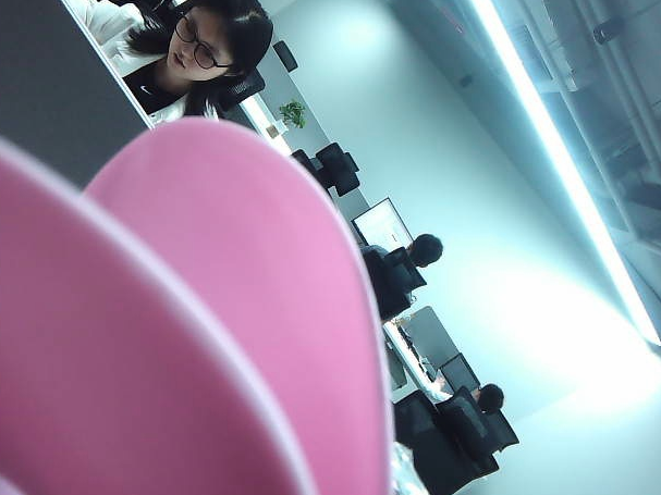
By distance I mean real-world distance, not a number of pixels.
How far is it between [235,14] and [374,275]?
2.270m

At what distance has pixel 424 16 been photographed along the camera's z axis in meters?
4.176

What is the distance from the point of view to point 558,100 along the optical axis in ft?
12.538

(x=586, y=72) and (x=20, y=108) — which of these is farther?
(x=586, y=72)

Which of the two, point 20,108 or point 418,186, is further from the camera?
point 418,186

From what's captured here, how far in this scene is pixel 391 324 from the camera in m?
4.156

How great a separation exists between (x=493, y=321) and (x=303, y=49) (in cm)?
294.8

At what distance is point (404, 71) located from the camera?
4.244m

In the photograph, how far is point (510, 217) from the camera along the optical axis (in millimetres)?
4414

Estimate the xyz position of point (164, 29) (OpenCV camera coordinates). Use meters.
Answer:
(-0.404, -0.532, 1.224)

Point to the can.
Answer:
[203, 337]

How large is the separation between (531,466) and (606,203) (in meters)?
2.334

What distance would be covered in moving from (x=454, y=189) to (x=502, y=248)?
70.1cm

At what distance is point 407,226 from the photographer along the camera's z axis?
14.325ft

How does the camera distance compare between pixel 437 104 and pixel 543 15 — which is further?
pixel 437 104

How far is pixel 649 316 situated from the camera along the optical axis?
430.3 cm

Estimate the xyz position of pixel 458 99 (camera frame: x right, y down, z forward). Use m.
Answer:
(1.111, -1.280, 4.278)

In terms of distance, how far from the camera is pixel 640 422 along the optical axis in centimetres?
414.0
